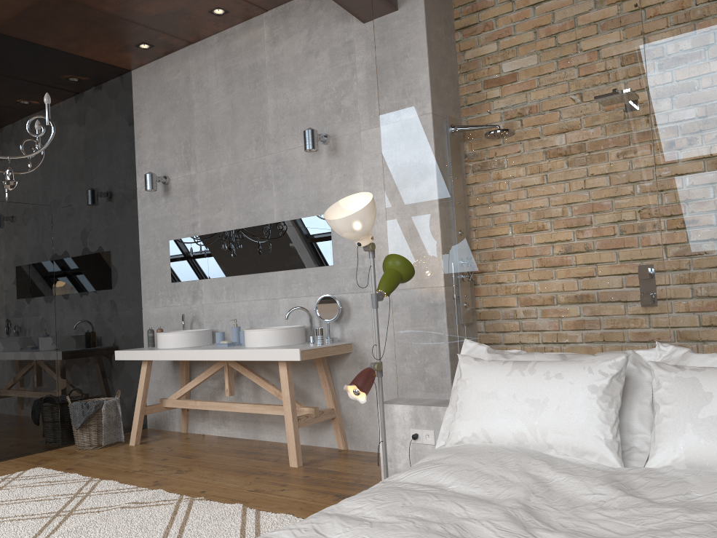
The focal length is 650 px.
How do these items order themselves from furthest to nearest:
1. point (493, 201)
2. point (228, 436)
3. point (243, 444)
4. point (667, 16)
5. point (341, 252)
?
point (228, 436)
point (243, 444)
point (341, 252)
point (493, 201)
point (667, 16)

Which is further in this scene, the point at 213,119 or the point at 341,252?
the point at 213,119

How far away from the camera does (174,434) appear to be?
18.3 ft

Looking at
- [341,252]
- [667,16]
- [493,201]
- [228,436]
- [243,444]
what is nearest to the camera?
[667,16]

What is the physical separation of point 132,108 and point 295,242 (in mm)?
2444

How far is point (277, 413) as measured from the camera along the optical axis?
4.60 m

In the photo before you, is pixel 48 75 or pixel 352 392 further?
pixel 48 75

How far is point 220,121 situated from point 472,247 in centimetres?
291

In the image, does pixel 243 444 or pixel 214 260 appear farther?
pixel 214 260

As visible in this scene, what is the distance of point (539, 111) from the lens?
10.3ft

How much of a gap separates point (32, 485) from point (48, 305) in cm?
169

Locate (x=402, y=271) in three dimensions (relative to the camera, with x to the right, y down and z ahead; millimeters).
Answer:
(226, 11, 3347)

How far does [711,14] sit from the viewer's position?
2694mm

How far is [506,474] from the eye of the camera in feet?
7.29

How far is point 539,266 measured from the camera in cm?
312

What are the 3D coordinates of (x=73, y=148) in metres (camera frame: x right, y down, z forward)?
(-2.47, -1.05, 5.56)

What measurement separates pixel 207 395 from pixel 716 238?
161 inches

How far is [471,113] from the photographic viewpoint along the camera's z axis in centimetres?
334

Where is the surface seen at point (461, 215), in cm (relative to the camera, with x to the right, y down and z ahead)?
(53, -28, 337)

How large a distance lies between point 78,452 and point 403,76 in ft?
12.5

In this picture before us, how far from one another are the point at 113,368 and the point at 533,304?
13.2 feet

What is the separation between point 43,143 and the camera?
535 centimetres

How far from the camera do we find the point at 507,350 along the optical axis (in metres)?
3.02
